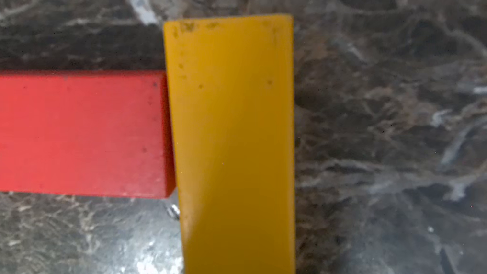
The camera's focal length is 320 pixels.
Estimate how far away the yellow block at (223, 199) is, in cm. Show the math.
Real size ≈ 2.8 cm
Edges: (178, 200), (294, 198)
Size in pixels = √((294 - 178)² + (200 - 198)²) = 116 px
Distance from the camera = focal length × real size / size in pixels = 320 × 2.8 / 116 = 7.7 cm
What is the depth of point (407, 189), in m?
0.09
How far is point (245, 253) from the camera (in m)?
0.08
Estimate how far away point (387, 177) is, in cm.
8.9
